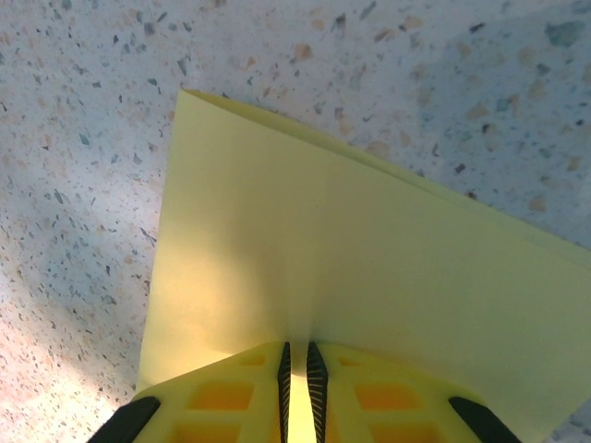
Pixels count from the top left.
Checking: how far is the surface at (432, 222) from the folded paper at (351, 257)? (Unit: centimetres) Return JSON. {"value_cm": 1.8}
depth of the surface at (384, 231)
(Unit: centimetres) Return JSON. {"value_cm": 7.2}
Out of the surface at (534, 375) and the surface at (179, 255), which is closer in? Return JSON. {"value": "surface at (534, 375)"}
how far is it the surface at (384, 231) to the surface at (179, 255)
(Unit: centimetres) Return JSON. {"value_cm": 5.6}
